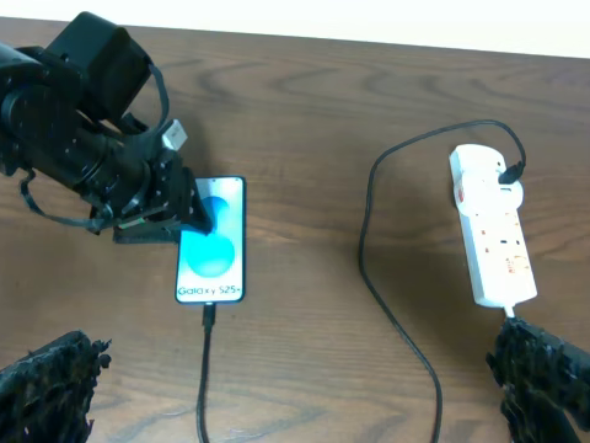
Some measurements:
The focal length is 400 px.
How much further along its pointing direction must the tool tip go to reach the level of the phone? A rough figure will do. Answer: 13in
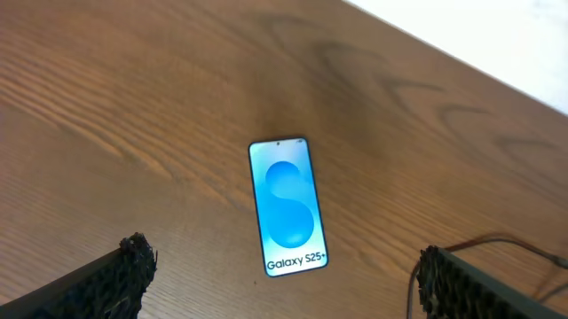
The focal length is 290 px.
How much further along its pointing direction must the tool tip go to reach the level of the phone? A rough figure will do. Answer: 8in
